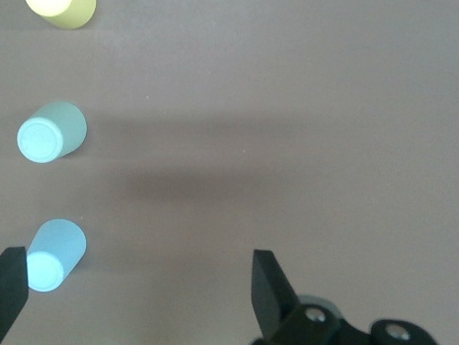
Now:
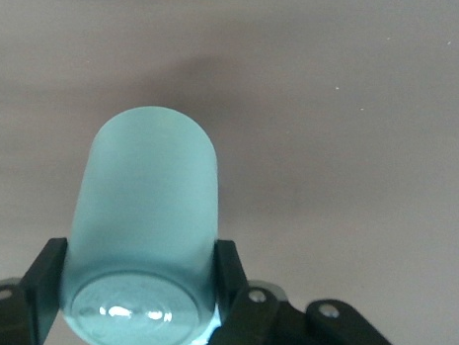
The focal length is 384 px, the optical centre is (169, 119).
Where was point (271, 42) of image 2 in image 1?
[105, 63]
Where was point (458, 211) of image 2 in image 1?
[240, 195]
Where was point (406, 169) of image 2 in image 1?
[199, 159]
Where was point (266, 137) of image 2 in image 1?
[105, 129]
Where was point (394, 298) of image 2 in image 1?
[210, 276]
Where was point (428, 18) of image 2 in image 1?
[195, 56]
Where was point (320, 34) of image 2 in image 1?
[134, 60]
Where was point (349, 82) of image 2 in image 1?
[155, 93]
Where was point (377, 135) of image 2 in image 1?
[177, 132]
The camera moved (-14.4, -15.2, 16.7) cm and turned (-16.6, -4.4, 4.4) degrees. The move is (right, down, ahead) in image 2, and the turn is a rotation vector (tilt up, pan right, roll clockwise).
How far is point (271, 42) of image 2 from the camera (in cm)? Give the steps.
In image 1: (105, 63)
Lens distortion: small
Without the rotation = (105, 63) rotated by (16.6, 4.4, -4.4) degrees = (122, -53)
Shift in x = 122 - 271 = -149 px
Pixels from centre = 122 - 169 = -47 px
Depth = (focal length * move right - pixels from centre * move ahead) / shift = (384 * (-14.4) - (-47) * 16.7) / (-149) = (-5529.6 - (-784.9)) / (-149) = -4744.7 / (-149) = 31.8 cm
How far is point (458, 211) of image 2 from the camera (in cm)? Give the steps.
In image 1: (240, 195)
Lens distortion: small
Without the rotation = (240, 195) rotated by (16.6, 4.4, -4.4) degrees = (271, 76)
Shift in x = 271 - 458 = -187 px
Pixels from centre = 271 - 169 = 102 px
Depth = (focal length * move right - pixels from centre * move ahead) / shift = (384 * (-14.4) - 102 * 16.7) / (-187) = (-5529.6 - 1703.4) / (-187) = -7233 / (-187) = 38.7 cm
